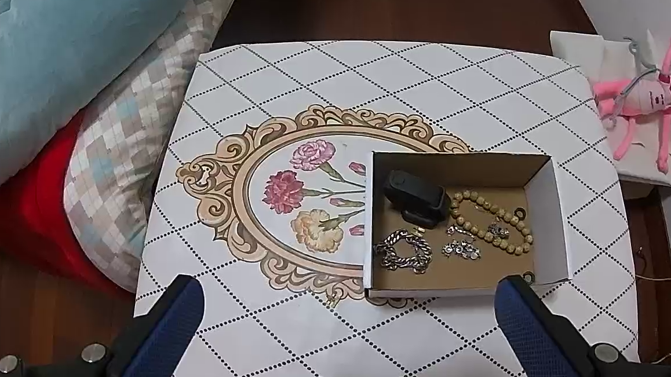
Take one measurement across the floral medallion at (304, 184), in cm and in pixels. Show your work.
True size ≈ 21.1 cm
Opposite edges: (250, 261), (360, 108)
Size in the image = √((360 − 250)² + (261 − 108)²) = 188 px
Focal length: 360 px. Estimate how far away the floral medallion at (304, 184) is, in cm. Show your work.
Depth = focal length × true size / size in the image = 360 × 21.1 / 188 = 40.4 cm
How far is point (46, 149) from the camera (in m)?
0.34
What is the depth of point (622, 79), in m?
0.69
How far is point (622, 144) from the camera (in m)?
0.64
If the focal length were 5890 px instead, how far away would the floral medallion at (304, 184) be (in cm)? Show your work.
Depth = focal length × true size / size in the image = 5890 × 21.1 / 188 = 661.1 cm
